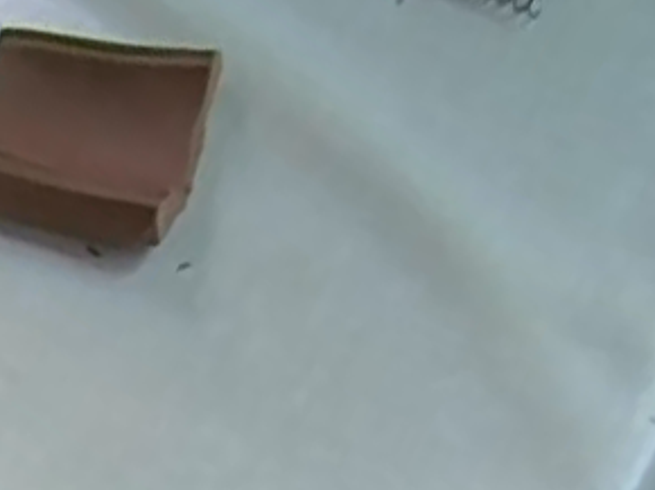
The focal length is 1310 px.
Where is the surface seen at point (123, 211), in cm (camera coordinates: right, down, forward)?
(-7.3, -1.2, 46.4)

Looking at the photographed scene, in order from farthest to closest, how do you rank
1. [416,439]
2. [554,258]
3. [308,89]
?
[308,89], [554,258], [416,439]

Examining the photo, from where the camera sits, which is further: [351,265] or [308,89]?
[308,89]

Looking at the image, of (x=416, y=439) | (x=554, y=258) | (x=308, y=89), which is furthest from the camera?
(x=308, y=89)

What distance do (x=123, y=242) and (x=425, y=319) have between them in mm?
112

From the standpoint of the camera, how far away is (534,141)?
51.2 cm

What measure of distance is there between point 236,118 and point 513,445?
17.5 cm

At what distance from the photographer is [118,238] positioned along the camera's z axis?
46.9 centimetres

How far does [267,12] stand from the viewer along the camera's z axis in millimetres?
540

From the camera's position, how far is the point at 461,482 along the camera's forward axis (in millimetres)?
421

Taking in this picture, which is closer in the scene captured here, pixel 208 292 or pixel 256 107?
pixel 208 292

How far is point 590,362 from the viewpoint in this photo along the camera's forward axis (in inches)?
17.68

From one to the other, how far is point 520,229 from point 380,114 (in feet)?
0.241

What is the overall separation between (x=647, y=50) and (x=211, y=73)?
172 mm

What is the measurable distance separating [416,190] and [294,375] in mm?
93

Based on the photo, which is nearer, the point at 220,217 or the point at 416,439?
the point at 416,439

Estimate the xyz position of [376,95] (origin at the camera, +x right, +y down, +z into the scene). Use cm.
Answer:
(1.9, -5.8, 51.6)

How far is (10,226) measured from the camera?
479 millimetres

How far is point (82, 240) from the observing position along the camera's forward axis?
18.65 inches

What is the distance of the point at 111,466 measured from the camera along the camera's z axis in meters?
0.426

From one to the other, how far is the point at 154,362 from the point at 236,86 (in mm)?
132

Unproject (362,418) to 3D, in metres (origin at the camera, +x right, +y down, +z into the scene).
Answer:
(0.012, 0.058, 0.435)

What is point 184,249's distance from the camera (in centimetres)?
47.2
